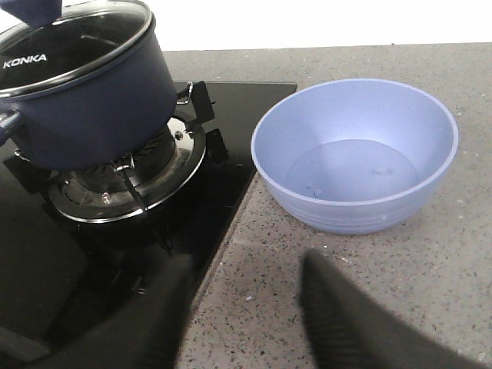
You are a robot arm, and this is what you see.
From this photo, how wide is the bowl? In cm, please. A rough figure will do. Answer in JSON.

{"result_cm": 14}

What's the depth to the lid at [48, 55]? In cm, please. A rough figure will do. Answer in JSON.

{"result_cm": 29}

